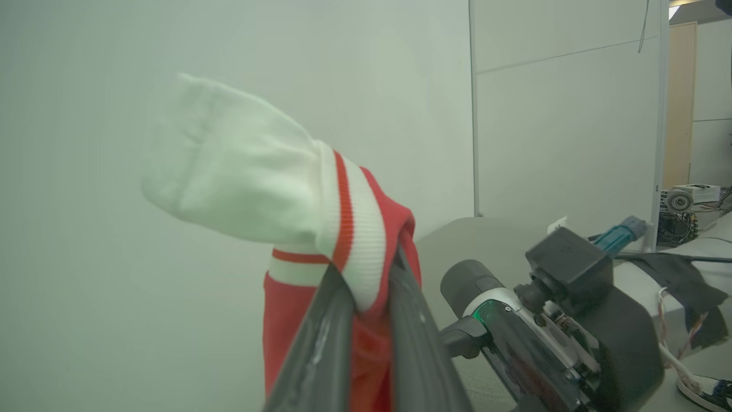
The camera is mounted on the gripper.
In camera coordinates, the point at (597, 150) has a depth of 1.199 meters.
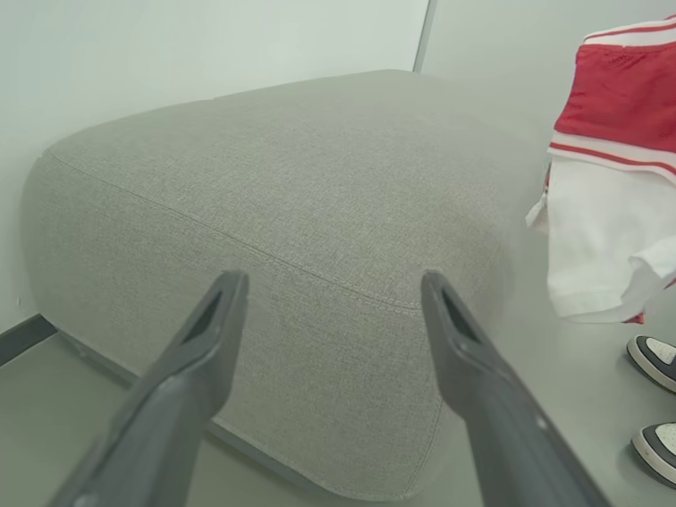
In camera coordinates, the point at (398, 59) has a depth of 1.405 meters.
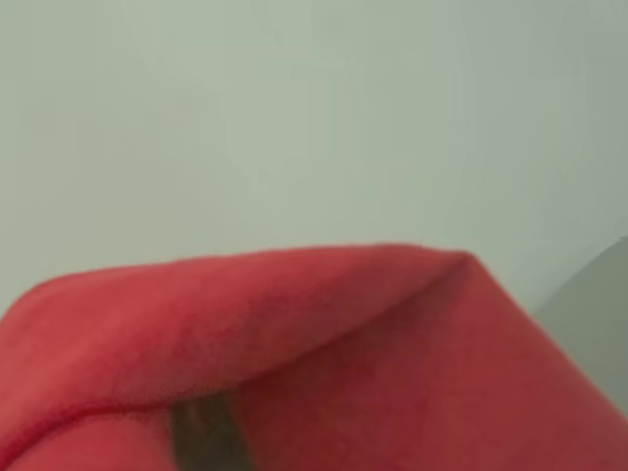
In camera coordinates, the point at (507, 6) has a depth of 0.895 meters.
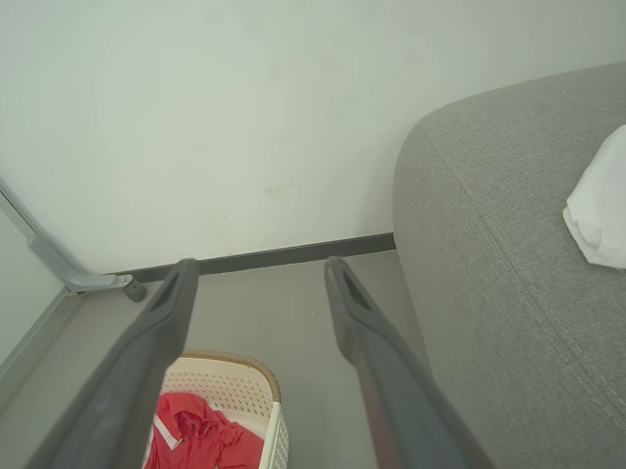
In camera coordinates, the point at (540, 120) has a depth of 0.337 meters.
